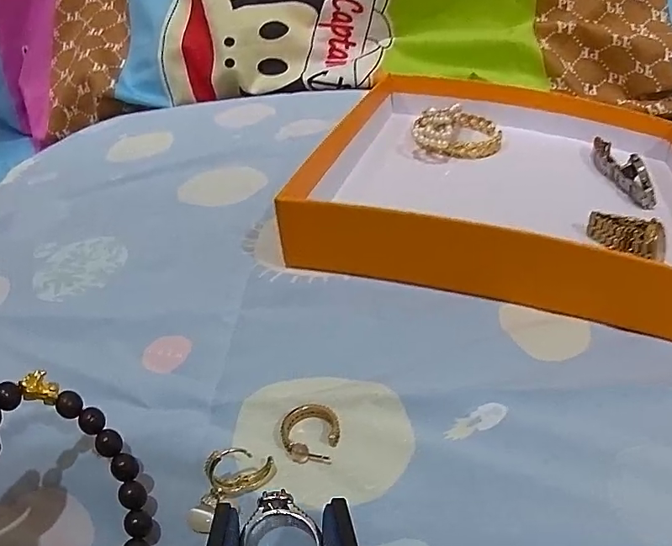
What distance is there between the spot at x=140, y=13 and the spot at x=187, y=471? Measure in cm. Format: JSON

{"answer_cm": 47.6}

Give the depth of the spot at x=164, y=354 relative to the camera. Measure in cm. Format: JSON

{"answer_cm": 18.1}

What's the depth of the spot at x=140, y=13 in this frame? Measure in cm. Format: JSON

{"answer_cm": 45.5}

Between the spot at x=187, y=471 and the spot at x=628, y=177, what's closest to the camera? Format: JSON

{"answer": "spot at x=187, y=471"}

